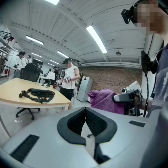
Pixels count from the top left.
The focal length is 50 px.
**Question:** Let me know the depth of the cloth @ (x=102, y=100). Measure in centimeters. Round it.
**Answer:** 15 cm

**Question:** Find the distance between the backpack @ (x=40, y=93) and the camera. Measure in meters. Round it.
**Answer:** 0.50 m

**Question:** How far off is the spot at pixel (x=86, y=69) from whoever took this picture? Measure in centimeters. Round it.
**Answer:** 388 cm

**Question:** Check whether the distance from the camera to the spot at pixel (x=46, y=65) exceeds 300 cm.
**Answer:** yes

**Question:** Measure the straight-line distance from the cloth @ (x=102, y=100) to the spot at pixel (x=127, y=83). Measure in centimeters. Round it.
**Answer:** 276 cm

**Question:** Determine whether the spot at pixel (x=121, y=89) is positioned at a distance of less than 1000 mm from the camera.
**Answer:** no

